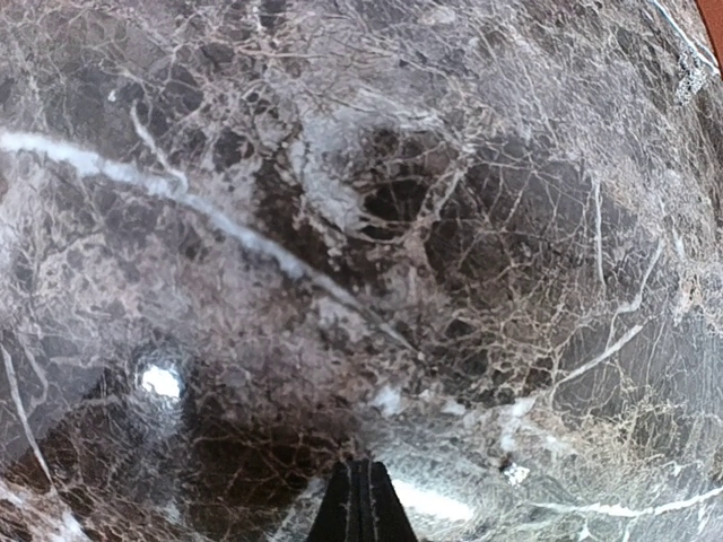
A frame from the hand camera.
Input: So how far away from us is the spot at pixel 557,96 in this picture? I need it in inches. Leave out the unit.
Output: 4.0
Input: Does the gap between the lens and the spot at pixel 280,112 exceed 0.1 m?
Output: no
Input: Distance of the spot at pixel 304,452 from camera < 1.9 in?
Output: no
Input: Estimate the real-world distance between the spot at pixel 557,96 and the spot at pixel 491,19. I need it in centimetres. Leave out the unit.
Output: 3.1
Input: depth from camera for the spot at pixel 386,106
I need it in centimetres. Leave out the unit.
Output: 9.2
